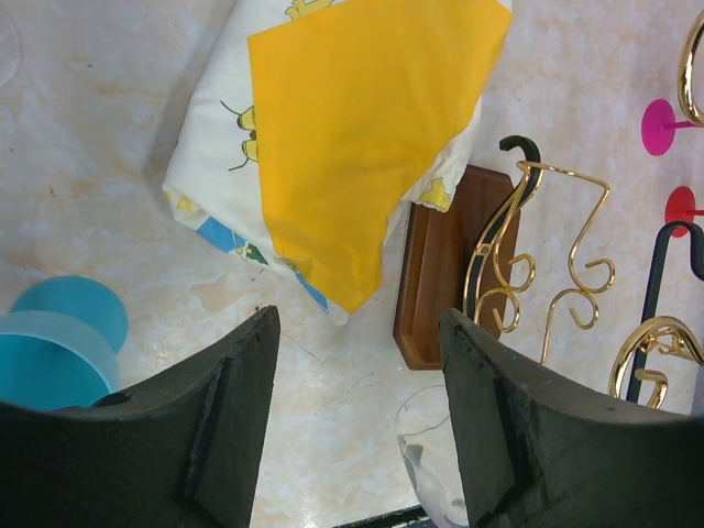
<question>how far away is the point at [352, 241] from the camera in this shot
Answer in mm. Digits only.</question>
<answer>345</answer>
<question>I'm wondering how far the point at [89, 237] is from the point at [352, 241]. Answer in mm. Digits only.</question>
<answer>194</answer>
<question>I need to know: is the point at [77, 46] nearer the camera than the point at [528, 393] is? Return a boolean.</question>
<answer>false</answer>
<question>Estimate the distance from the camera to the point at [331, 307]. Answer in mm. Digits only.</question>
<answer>350</answer>
